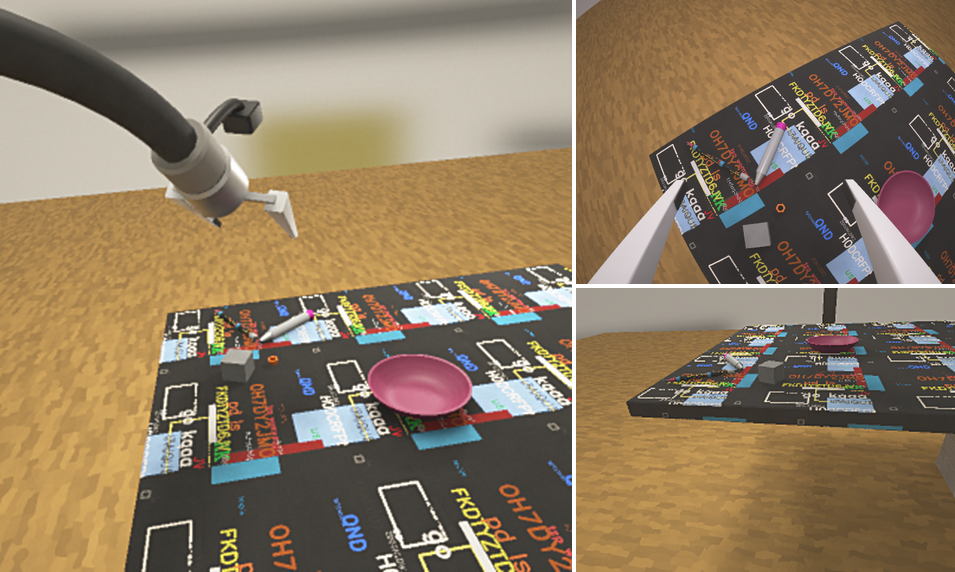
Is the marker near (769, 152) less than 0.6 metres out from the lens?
Yes.
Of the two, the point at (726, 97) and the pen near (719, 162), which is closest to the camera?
The pen near (719, 162).
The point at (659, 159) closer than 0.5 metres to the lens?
Yes.
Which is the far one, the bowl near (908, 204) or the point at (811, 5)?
The point at (811, 5).
